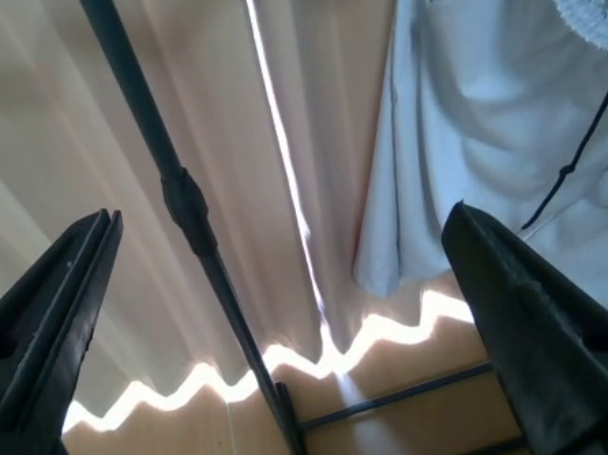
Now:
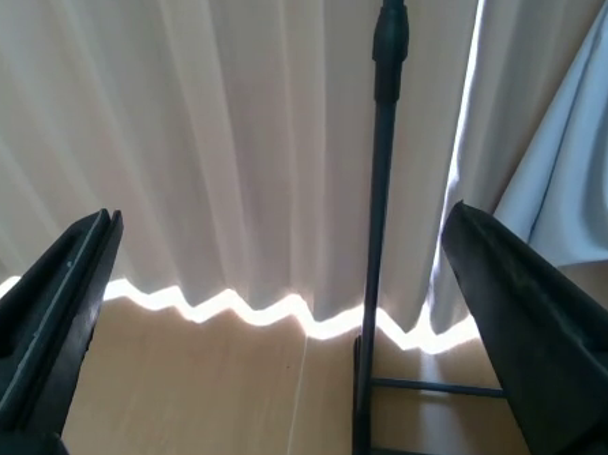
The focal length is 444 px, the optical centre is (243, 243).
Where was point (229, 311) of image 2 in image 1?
[142, 404]
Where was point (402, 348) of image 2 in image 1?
[319, 377]
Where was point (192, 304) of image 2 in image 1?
[100, 414]
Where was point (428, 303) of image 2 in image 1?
[325, 328]
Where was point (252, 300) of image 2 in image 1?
[159, 387]
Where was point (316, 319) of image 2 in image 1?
[229, 382]
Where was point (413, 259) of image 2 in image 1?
[299, 300]
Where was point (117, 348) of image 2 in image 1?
out of view
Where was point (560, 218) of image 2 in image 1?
[412, 246]
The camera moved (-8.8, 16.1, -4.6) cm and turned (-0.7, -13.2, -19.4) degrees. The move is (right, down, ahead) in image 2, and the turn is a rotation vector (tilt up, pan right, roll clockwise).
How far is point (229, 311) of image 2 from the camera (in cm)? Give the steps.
Match in image 1: (142, 404)
Lens distortion: small
With the camera's turn undone = (142, 404) rotated by (0.7, 13.2, 19.4) degrees = (200, 368)
Shift in y = 368 - 311 = 57 px
Pixels from centre = 368 - 243 = 125 px
Depth = (focal length × move down - pixels from centre × move ahead) / shift = (444 × 16.1 - 125 × (-4.6)) / 57 = (7148.4 - (-575)) / 57 = 7723.4 / 57 = 135.5 cm
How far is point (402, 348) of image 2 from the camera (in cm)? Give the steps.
Match in image 1: (319, 377)
Lens distortion: small
With the camera's turn undone = (319, 377) rotated by (0.7, 13.2, 19.4) degrees = (376, 415)
Shift in y = 415 - 348 = 67 px
Pixels from centre = 415 - 243 = 172 px
Depth = (focal length × move down - pixels from centre × move ahead) / shift = (444 × 16.1 - 172 × (-4.6)) / 67 = (7148.4 - (-791.2)) / 67 = 7939.6 / 67 = 118.5 cm
